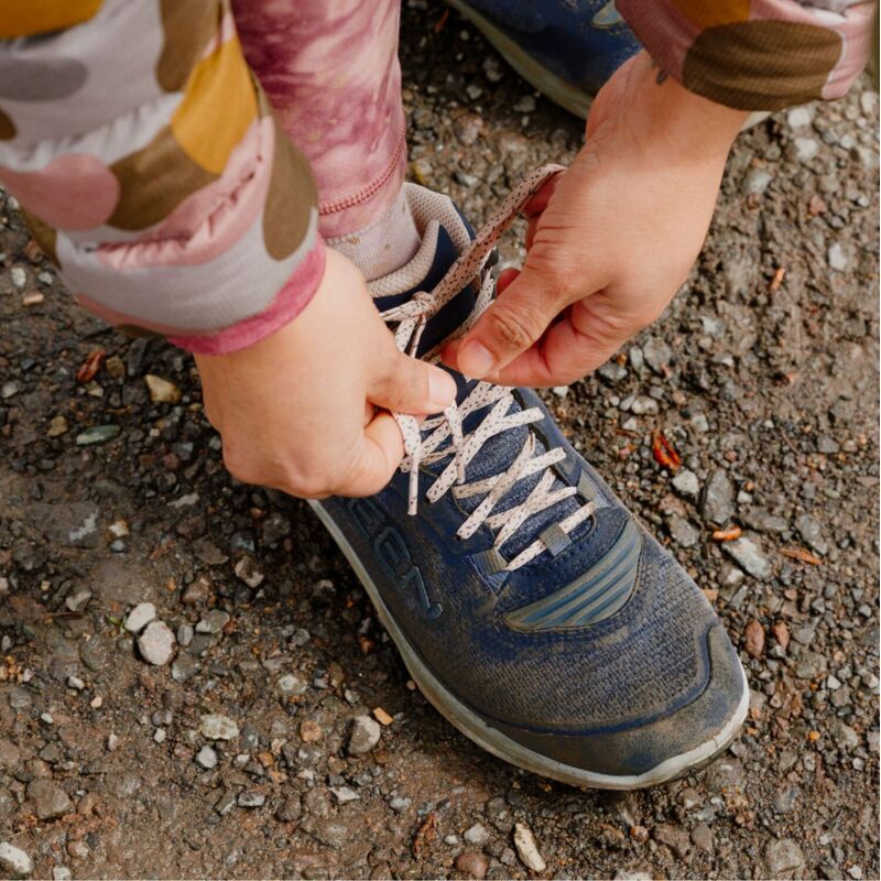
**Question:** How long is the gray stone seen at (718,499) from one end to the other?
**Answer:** Estimated 2.4 centimetres.

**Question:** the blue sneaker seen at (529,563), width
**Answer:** 10.1 centimetres

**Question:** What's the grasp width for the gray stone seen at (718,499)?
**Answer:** roughly 1.4 centimetres

